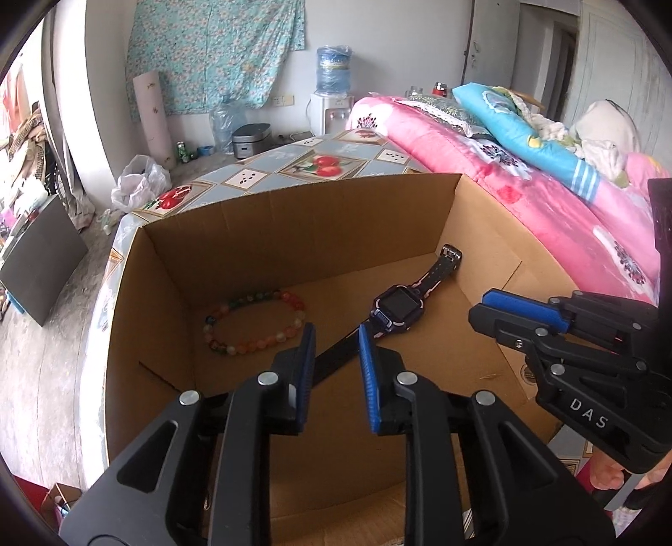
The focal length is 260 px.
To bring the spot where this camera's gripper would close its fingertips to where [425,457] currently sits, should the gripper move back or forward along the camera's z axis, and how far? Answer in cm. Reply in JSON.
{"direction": "back", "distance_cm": 8.5}

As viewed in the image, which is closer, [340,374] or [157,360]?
[157,360]

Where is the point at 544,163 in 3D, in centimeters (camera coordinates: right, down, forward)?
(53.9, -27.1, 46.8)

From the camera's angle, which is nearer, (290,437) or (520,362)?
(290,437)

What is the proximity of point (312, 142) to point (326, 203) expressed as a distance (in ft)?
1.370

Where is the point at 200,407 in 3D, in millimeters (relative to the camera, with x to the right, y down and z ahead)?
(-41, 42, 61)

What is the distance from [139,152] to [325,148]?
1.722m

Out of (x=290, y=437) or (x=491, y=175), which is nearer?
(x=290, y=437)

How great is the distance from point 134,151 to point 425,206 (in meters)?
1.982

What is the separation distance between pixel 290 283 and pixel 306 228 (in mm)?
67

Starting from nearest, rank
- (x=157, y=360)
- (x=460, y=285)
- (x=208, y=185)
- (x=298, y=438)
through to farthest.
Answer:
(x=157, y=360), (x=298, y=438), (x=460, y=285), (x=208, y=185)

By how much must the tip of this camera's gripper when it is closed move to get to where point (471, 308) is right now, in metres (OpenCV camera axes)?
(0.079, -0.010, 0.006)

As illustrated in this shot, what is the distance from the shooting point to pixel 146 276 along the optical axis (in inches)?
5.98

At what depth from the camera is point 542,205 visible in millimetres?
360

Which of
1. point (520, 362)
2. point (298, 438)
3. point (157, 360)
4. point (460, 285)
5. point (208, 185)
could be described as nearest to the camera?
point (157, 360)

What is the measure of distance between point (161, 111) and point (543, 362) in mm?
2070

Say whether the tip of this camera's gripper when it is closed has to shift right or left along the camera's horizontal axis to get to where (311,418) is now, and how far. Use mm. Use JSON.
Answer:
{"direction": "left", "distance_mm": 20}

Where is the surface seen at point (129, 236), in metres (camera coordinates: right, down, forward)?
(-0.330, -0.048, 0.310)

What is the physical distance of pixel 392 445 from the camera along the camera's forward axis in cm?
16.2

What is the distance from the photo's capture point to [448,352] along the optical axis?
0.218 meters

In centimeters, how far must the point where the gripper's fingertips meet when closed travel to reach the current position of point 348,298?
12.8

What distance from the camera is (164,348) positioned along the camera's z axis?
0.504 ft

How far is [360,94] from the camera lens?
1.753 meters

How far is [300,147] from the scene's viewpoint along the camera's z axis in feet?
1.729

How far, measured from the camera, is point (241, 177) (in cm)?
42.6

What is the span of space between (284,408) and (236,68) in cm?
207.7

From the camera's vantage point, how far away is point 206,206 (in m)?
0.174
